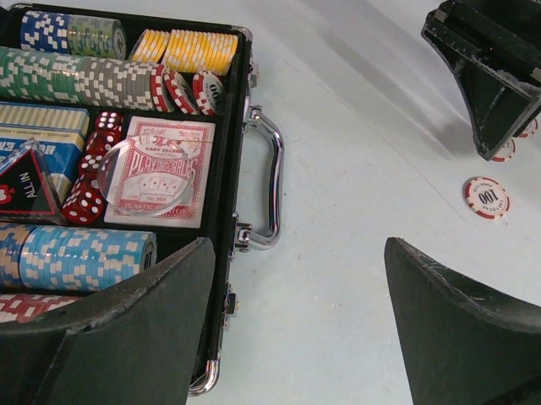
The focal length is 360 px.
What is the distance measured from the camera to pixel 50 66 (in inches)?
11.19

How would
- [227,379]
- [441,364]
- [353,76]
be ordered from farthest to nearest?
[353,76]
[227,379]
[441,364]

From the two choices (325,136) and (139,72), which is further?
(325,136)

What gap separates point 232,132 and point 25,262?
0.512 feet

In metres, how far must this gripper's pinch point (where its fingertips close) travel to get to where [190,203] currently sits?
0.132

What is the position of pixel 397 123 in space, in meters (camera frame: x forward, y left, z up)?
(0.338, -0.122, 0.076)

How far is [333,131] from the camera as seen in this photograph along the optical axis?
330 mm

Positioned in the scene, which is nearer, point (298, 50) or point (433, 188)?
point (433, 188)

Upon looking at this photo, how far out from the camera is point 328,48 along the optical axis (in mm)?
377

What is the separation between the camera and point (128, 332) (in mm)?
81

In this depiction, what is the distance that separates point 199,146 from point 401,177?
6.78 inches

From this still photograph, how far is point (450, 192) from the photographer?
1.010ft

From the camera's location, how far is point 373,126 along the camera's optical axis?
33.5 cm

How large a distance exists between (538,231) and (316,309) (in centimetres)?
20.9

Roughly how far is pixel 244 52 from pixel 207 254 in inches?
8.98

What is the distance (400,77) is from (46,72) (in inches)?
12.33

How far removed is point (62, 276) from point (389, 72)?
1.099 ft

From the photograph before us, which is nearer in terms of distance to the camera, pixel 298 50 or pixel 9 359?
pixel 9 359

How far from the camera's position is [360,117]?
13.35 inches

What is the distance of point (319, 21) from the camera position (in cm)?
39.5

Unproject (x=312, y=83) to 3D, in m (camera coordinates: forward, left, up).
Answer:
(0.354, -0.042, 0.116)

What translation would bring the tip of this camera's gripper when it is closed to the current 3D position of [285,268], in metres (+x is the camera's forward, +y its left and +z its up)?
(0.123, -0.001, -0.032)

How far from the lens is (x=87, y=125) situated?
290mm

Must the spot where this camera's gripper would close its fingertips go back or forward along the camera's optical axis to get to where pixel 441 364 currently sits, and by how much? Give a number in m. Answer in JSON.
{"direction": "back", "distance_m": 0.062}

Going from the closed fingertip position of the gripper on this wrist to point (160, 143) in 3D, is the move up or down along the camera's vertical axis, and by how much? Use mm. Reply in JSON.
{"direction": "up", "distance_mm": 63}

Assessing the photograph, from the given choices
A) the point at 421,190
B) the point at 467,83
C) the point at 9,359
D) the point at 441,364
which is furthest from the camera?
the point at 421,190

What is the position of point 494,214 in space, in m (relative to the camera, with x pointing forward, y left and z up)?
(0.298, -0.194, -0.011)
